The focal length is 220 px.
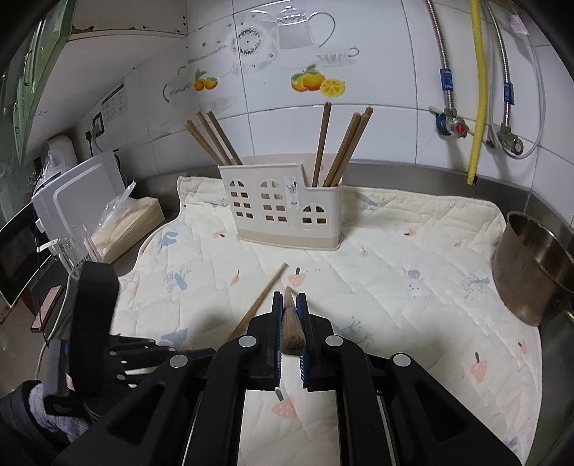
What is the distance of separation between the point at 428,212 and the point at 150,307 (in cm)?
51.0

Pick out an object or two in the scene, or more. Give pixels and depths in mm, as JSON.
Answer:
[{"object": "quilted mat", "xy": [412, 251], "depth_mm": 323}]

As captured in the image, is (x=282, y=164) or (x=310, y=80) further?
(x=310, y=80)

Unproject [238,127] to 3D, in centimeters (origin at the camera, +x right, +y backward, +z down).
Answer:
(-10.3, -42.2, -25.1)

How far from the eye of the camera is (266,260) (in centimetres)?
35.3

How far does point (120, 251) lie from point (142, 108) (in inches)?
15.92

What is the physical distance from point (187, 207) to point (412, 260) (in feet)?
1.66

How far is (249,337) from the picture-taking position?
81 millimetres

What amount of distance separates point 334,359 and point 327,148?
0.40 metres

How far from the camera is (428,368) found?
0.17 meters

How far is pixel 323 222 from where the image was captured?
0.33 m

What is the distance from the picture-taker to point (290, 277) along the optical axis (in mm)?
313

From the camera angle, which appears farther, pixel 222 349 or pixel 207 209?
pixel 207 209

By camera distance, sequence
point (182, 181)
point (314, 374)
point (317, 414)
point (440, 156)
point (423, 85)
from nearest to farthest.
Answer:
point (314, 374) < point (317, 414) < point (423, 85) < point (440, 156) < point (182, 181)

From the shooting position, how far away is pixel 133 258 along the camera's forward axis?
0.42m

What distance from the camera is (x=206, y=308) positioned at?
0.920 ft

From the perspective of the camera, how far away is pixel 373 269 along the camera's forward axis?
0.30 metres

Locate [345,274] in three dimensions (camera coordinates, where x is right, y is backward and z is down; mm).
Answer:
(84, -304, 43)
